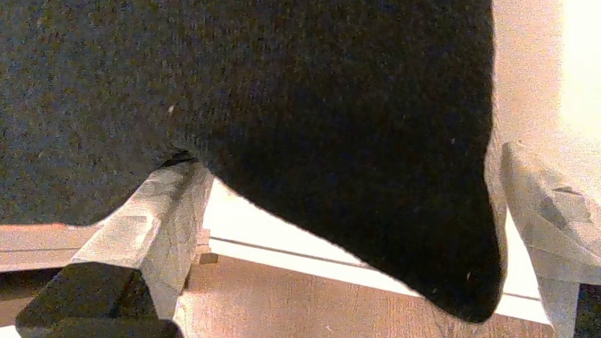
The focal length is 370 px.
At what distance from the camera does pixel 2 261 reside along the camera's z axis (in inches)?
22.68

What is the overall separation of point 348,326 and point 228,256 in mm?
333

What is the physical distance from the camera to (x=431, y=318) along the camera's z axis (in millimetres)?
623

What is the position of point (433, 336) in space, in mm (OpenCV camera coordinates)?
(227, 284, 613)

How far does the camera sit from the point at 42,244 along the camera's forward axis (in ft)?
1.938

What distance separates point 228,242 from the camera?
0.834m

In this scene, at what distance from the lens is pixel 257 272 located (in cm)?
83.6

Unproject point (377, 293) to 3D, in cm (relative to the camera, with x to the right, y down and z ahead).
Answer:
(14.3, 23.0, 67.7)

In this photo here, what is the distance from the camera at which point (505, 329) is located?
558mm

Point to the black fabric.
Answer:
(328, 101)

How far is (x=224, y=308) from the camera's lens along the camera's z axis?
866mm

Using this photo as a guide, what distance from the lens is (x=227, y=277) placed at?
87.8 cm

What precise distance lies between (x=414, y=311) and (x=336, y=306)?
0.153m
